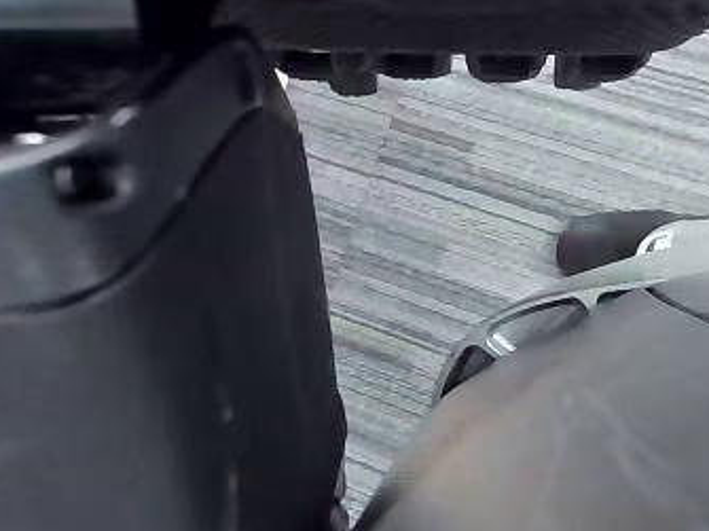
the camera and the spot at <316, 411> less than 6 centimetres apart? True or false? false
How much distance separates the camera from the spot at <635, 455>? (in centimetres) approx. 6.0 centimetres
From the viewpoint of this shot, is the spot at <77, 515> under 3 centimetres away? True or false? false
